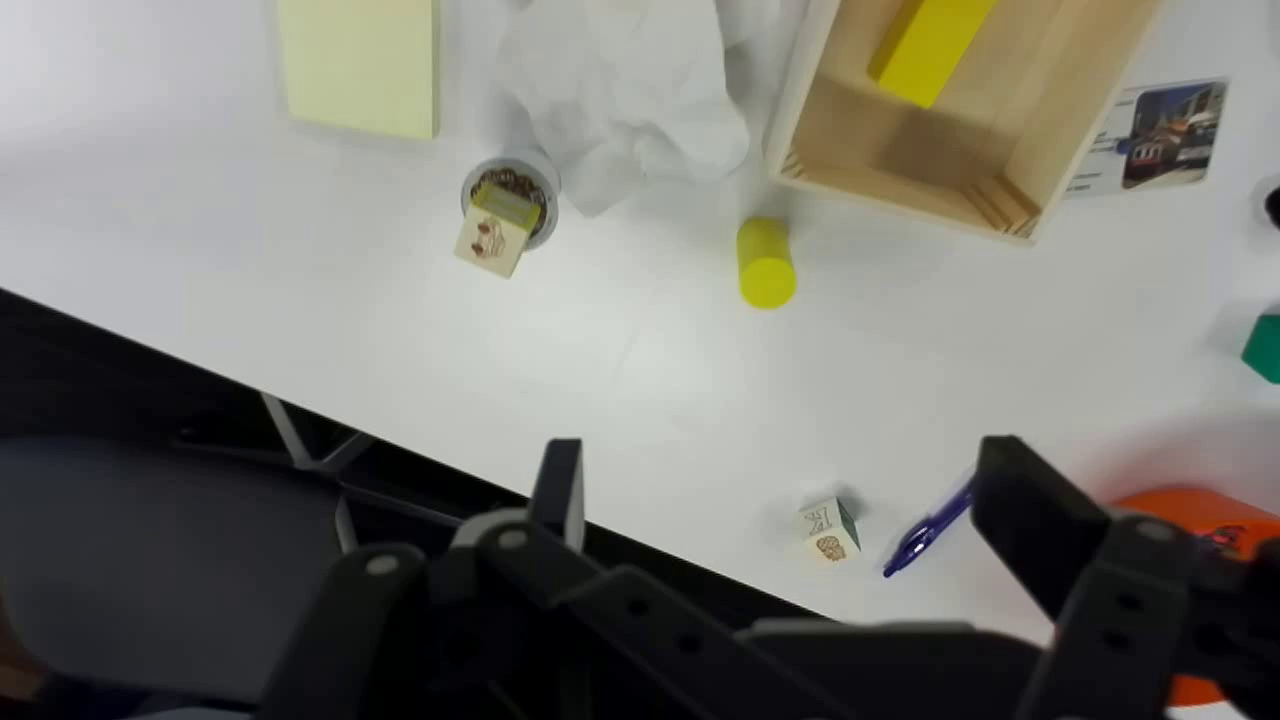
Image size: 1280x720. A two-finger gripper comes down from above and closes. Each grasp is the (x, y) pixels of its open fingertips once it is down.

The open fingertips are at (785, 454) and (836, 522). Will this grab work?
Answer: No

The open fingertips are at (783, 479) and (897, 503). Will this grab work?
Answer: No

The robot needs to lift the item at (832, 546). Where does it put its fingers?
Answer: [[794, 537], [862, 508]]

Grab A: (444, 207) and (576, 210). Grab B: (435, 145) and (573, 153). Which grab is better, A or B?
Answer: A

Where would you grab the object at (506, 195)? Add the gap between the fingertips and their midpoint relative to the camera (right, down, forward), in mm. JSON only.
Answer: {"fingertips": [[456, 170], [557, 257]], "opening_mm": 67, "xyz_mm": [-72, -78, 385]}

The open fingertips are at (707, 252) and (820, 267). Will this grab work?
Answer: Yes

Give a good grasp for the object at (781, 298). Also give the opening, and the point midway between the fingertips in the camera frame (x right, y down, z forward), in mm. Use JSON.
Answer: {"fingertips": [[718, 259], [810, 260]], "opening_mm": 50, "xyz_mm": [65, -57, 402]}

